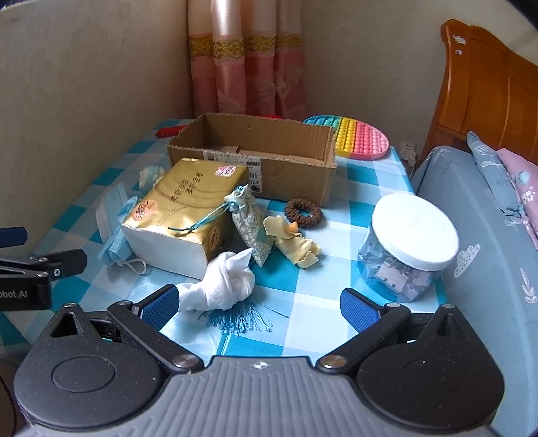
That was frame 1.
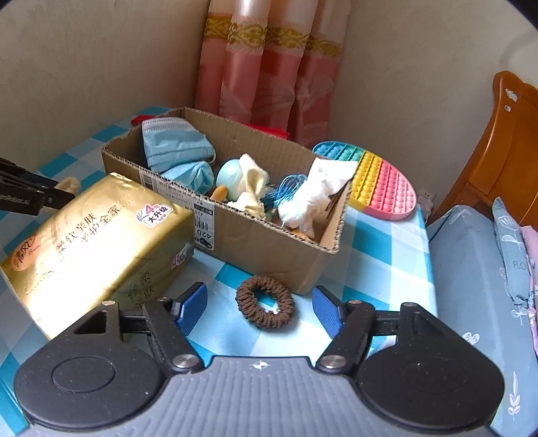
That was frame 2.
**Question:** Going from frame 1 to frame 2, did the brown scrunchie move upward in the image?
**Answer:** no

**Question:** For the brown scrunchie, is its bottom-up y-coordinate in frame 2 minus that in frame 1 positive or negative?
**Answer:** negative

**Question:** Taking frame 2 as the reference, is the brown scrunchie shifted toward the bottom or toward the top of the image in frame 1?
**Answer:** toward the top

